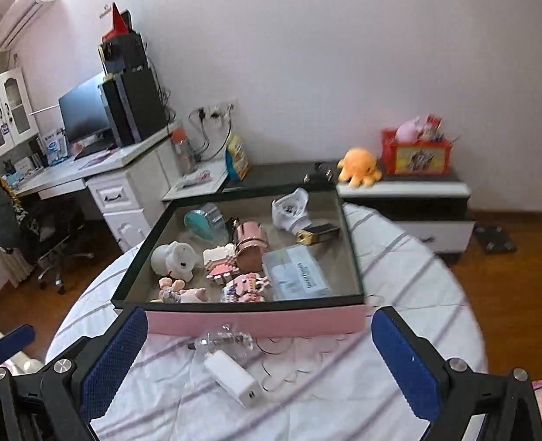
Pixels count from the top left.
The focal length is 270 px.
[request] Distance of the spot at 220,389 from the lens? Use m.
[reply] 0.219 meters
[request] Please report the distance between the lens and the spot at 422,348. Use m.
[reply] 0.073 meters
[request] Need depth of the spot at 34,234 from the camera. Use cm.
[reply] 122.2 centimeters
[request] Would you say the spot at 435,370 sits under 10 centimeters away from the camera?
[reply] yes
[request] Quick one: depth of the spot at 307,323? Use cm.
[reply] 24.4 centimeters
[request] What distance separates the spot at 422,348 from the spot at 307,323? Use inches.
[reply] 7.1 inches
